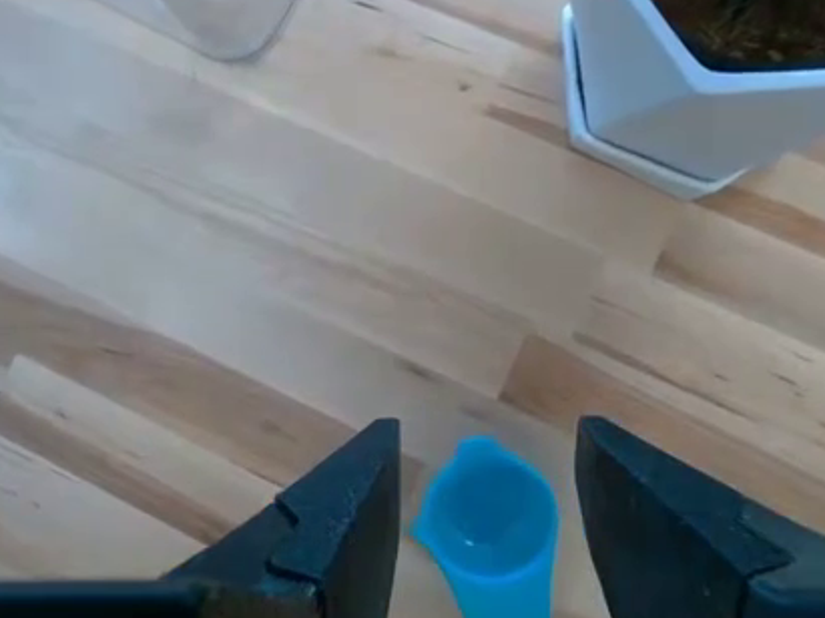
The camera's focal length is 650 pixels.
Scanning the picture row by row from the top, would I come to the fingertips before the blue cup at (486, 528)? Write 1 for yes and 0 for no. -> 1
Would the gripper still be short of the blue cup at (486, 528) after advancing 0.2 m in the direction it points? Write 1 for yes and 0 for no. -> 0
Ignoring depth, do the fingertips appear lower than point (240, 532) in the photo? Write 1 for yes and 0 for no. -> 0
